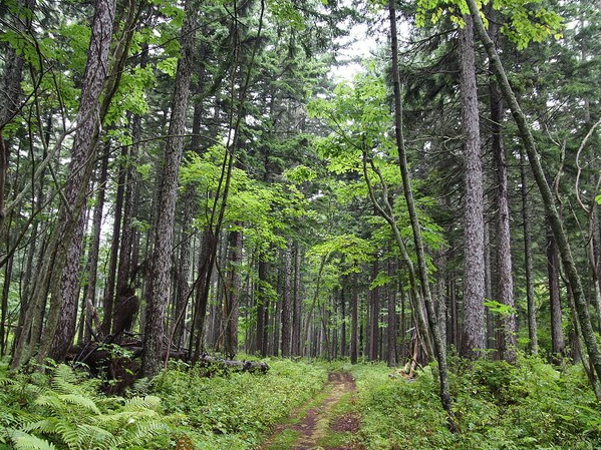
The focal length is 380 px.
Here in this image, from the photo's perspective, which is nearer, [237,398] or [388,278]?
[237,398]

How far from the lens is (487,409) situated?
22.4 feet

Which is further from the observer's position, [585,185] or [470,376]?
[585,185]

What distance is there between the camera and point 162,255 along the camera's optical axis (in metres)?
9.14

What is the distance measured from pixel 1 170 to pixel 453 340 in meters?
30.7

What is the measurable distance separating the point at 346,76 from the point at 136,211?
16.4 metres

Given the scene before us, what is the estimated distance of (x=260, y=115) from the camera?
17.9m

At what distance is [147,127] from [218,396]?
17.3 m

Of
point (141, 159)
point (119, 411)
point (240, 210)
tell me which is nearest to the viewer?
point (119, 411)

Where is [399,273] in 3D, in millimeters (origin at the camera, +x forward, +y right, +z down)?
(13482, 3502, 1697)

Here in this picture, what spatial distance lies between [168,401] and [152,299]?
8.03 feet

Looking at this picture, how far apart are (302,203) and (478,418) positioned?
1244 cm

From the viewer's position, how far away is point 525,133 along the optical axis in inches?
147

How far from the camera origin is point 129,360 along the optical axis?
31.2 feet

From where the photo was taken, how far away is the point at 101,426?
13.7 ft

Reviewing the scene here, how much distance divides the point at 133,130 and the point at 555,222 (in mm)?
17033

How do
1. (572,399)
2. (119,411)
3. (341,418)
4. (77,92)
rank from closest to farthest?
(119,411) < (572,399) < (77,92) < (341,418)

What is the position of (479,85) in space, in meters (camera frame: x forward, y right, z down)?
(13.92, 6.50, -5.07)

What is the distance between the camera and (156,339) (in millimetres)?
8827

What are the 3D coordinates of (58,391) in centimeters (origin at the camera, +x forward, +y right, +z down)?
(481, -303, 209)

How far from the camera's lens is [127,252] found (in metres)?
15.3

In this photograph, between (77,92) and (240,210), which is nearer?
(77,92)

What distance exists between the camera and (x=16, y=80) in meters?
12.4
